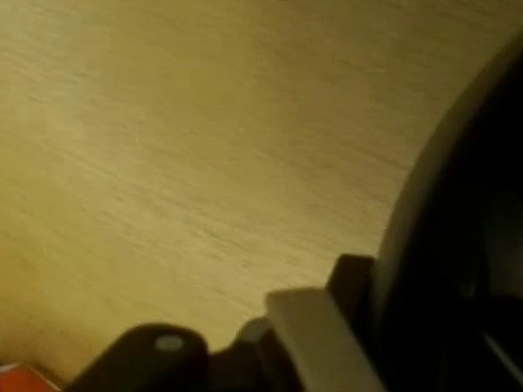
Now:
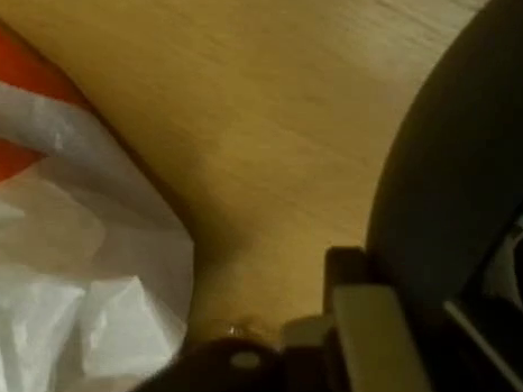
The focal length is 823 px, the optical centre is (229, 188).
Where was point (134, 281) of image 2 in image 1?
out of view
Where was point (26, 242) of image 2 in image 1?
out of view
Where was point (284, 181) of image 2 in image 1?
out of view
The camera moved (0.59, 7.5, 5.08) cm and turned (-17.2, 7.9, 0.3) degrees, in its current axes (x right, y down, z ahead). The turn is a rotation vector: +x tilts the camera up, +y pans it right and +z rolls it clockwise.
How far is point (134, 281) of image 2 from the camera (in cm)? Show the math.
Same point in image 1: out of view, so can't triangulate
Estimated depth ≈ 26.2 cm
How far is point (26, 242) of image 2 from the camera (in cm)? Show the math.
Same point in image 1: out of view, so can't triangulate
Estimated depth ≈ 25.9 cm
